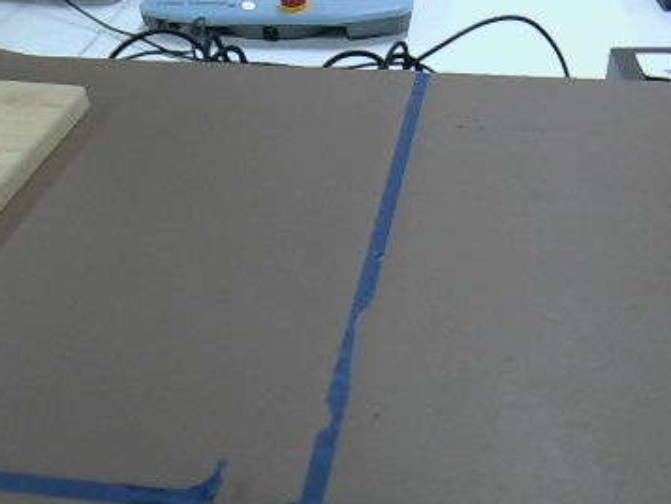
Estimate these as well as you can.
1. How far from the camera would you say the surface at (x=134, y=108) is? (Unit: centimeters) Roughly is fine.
Somewhere near 64 centimeters.
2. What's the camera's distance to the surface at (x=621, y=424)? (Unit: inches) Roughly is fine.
Around 15 inches.
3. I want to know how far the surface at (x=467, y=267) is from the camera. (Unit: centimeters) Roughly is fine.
I'd estimate 48 centimeters.
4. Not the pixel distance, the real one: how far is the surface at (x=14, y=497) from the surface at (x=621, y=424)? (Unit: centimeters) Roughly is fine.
I'd say 27 centimeters.
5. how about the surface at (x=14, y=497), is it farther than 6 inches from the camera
Yes.
